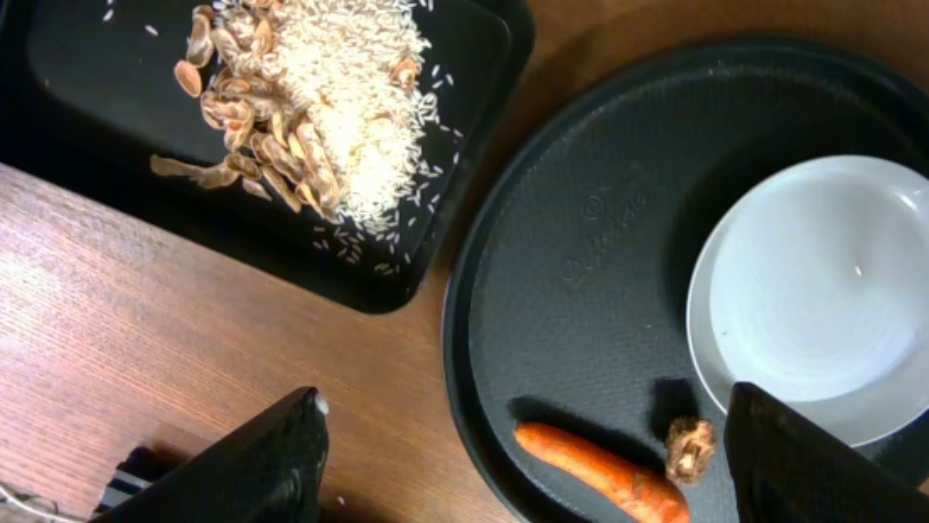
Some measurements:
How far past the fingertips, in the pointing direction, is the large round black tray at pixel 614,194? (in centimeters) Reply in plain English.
Roughly 23.5 centimeters ahead of the tips.
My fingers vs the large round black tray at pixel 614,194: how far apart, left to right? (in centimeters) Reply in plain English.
Should be 5.1 centimeters right.
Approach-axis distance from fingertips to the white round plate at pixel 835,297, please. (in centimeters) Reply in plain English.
Approximately 22.9 centimeters.
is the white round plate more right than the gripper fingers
yes
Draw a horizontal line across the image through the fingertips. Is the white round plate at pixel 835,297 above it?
Yes.
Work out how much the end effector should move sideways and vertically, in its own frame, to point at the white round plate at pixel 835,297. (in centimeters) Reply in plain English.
Move the gripper 20.1 centimeters right and 13.1 centimeters down.
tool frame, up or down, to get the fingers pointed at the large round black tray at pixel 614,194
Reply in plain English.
Shift down.
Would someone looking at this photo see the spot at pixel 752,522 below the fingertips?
Yes.
